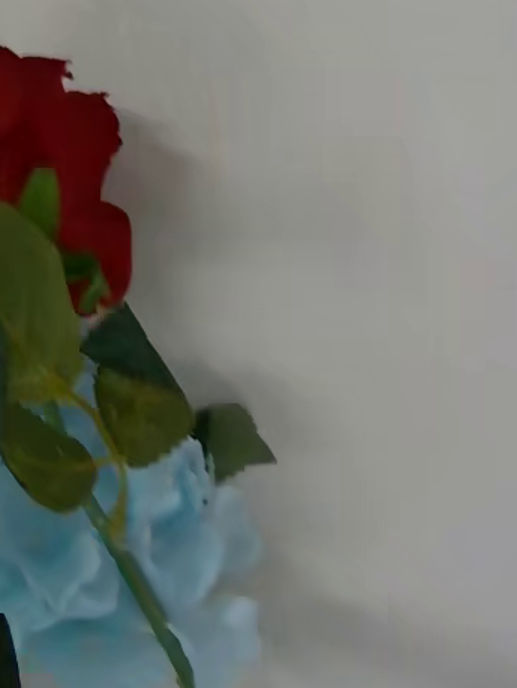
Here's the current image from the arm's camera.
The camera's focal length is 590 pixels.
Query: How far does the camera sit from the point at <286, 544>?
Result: About 217 millimetres
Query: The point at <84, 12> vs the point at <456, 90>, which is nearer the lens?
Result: The point at <456, 90>
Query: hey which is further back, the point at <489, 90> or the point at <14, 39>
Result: The point at <14, 39>
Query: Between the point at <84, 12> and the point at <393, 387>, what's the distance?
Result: About 167 millimetres
